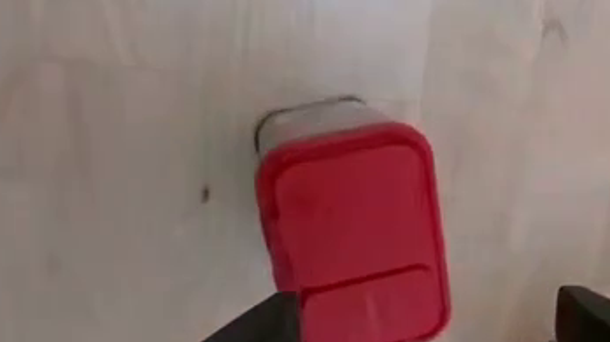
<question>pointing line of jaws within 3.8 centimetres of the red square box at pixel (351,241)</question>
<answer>Yes.</answer>
